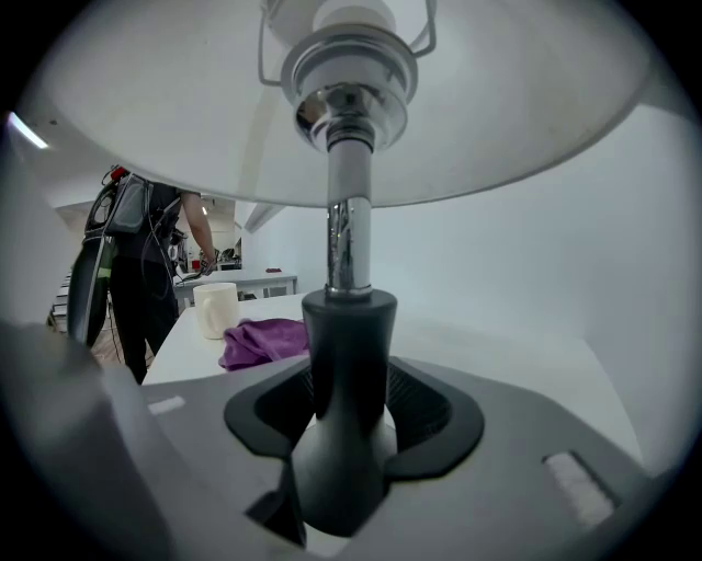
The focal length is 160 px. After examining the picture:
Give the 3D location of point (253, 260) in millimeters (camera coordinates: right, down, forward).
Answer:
(-1790, -281, 2672)

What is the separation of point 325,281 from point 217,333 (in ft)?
2.06

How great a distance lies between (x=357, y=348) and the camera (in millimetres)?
65

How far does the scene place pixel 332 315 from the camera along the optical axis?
6.4cm

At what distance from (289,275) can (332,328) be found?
1.18 metres

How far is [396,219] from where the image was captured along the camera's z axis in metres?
0.47

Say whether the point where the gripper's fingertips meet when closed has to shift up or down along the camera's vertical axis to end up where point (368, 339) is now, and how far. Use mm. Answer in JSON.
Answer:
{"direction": "up", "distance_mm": 27}

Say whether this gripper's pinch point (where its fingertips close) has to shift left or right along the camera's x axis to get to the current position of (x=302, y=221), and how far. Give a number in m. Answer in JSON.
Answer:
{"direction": "left", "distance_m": 0.333}

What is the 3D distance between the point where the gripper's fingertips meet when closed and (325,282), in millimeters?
753

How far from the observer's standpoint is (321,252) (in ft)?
2.78

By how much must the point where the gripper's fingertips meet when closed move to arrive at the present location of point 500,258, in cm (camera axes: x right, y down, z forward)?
(30.8, -9.0, 16.7)

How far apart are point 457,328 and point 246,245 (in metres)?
3.66

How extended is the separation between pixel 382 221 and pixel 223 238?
480.4 centimetres

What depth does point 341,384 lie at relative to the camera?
0.07 m

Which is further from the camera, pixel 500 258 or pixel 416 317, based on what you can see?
pixel 416 317

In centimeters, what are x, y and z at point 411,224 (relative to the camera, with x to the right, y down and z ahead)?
(15.9, -14.4, 43.4)

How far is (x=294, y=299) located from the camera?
0.52 meters

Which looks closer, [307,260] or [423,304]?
[423,304]

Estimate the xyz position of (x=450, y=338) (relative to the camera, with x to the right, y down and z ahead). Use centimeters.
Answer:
(18.8, 12.2, 28.8)

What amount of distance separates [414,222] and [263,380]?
46.2 cm

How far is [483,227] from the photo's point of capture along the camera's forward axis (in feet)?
0.97

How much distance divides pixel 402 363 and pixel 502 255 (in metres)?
0.34

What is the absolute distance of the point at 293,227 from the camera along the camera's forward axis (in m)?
1.14

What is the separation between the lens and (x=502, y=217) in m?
0.26

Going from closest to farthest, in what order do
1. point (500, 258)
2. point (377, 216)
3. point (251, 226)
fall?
point (500, 258) < point (377, 216) < point (251, 226)

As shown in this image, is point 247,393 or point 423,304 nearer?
point 247,393

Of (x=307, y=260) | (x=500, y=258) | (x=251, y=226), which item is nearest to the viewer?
(x=500, y=258)
